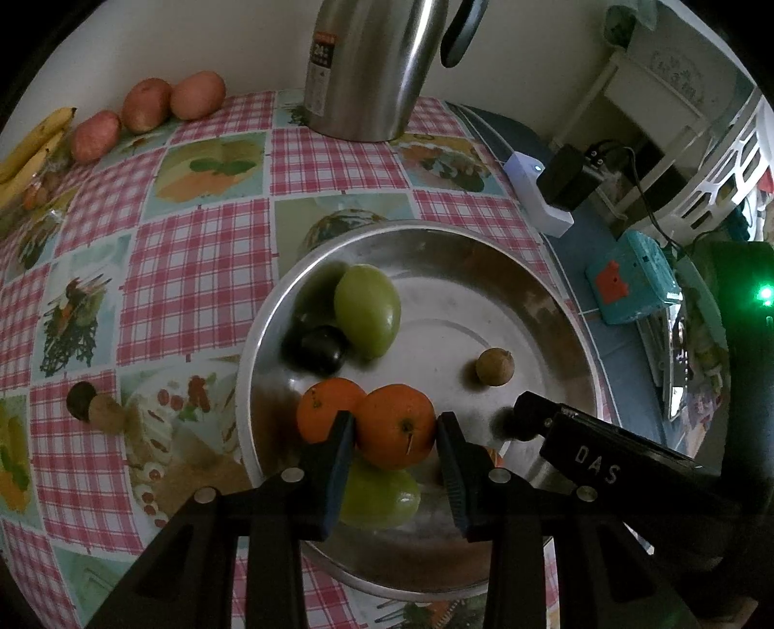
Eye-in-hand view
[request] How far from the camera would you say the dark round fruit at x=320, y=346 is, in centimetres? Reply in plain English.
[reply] The dark round fruit at x=320, y=346 sits 15.7 centimetres from the camera.
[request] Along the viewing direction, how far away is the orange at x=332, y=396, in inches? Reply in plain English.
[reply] The distance between the lens and the orange at x=332, y=396 is 5.4 inches.
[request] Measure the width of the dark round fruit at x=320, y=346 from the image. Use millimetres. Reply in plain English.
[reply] The span of the dark round fruit at x=320, y=346 from edge to edge is 26 millimetres.
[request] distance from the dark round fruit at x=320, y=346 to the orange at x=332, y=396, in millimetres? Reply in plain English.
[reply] The 3D distance between the dark round fruit at x=320, y=346 and the orange at x=332, y=396 comes to 32 millimetres.
